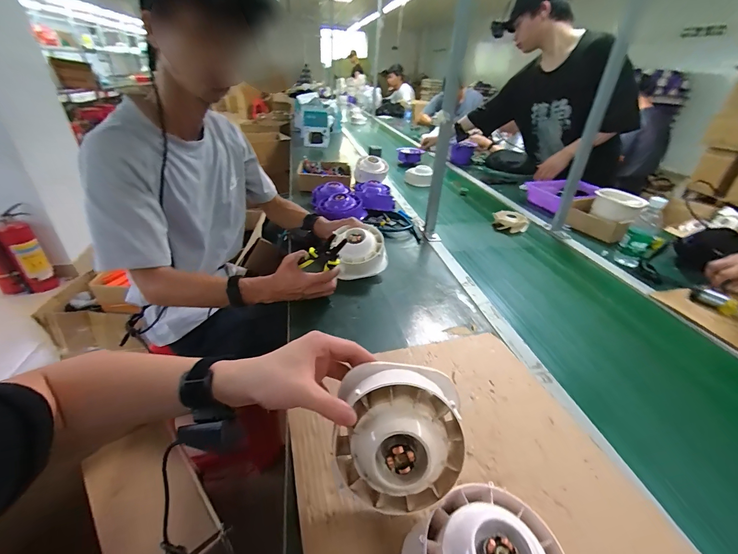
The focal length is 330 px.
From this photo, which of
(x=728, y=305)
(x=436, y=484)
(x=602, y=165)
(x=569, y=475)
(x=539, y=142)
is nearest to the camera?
(x=436, y=484)

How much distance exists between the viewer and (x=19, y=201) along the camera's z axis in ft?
4.871

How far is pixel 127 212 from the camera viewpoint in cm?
58.5

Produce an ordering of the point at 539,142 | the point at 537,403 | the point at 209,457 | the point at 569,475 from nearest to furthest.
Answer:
the point at 569,475
the point at 537,403
the point at 209,457
the point at 539,142

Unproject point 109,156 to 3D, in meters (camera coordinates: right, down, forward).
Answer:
(-0.454, -0.210, 0.569)

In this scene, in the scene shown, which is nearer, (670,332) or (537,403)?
(537,403)

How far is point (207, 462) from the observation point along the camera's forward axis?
994 mm

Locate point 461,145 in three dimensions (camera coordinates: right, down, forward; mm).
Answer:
(510, -725, 1793)

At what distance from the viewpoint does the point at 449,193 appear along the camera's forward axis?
1.324m

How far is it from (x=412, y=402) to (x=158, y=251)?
564 millimetres

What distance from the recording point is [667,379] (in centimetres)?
68.7

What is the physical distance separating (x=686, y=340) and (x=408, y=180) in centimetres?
111.0

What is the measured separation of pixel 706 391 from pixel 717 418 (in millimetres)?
50

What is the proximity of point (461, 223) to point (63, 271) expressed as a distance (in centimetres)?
210.8

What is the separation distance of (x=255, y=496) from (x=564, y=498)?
36.59 inches

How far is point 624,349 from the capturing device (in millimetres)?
741

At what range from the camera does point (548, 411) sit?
48.4 cm

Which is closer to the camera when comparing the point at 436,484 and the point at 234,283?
the point at 436,484

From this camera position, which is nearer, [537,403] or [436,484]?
[436,484]

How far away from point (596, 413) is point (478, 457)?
19.31 inches

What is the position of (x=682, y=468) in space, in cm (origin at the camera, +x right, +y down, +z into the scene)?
(60.2, 36.9, 62.5)

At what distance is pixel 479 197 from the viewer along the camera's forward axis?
1.394 meters

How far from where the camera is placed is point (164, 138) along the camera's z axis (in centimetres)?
65.2
